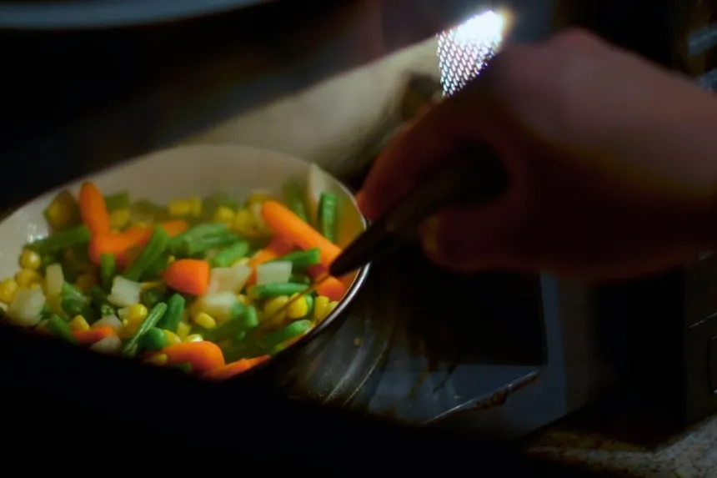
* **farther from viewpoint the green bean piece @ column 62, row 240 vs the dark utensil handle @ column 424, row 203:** green bean piece
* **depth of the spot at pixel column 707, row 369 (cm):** 111.8
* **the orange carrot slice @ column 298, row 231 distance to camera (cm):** 87.7
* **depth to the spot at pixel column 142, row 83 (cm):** 71.2
